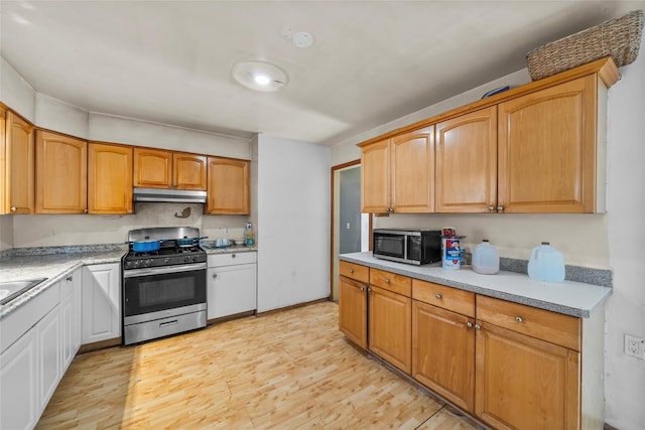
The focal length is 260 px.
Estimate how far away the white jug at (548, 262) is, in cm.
170.7
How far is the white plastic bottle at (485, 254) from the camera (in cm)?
192.6
